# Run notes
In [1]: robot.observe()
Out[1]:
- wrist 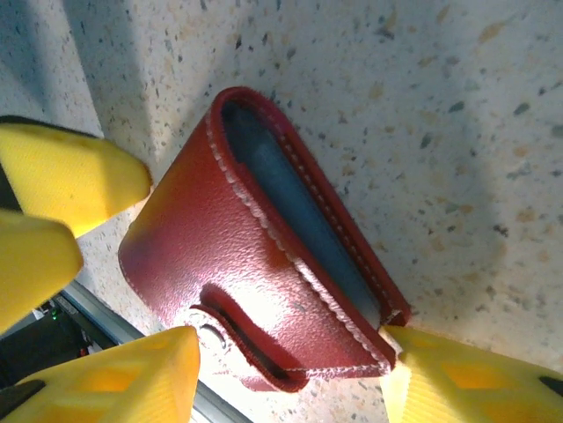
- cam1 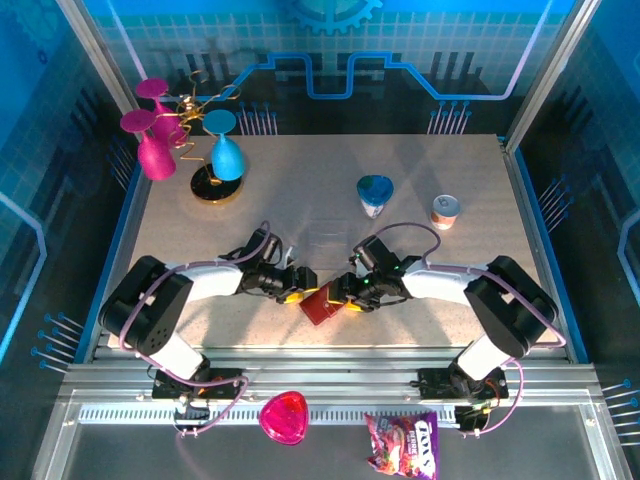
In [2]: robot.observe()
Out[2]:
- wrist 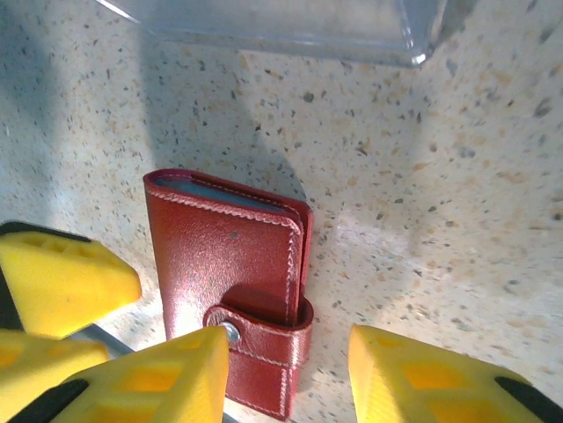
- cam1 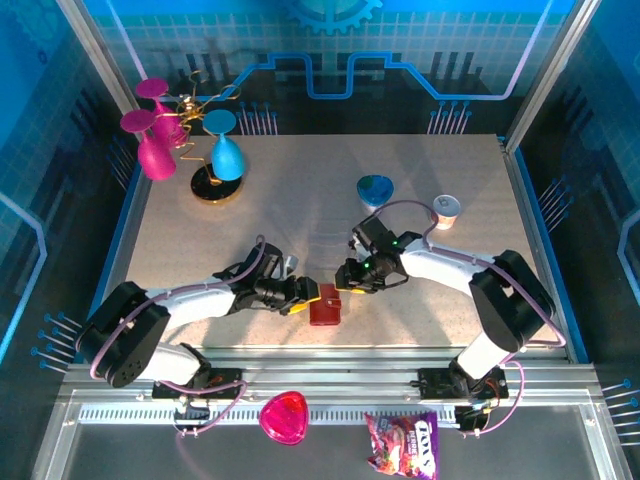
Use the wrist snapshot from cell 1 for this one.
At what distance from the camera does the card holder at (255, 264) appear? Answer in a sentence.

The estimated depth of the card holder at (255, 264) from the camera is 83 mm.

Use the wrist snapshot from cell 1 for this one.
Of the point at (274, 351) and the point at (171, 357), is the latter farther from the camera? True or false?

false

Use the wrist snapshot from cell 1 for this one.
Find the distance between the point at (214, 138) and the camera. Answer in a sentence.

The depth at the point at (214, 138) is 74 mm.

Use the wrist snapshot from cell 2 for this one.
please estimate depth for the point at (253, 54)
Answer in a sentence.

The camera sees the point at (253, 54) at a depth of 116 mm.

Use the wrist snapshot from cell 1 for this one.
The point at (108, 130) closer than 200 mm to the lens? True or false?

true

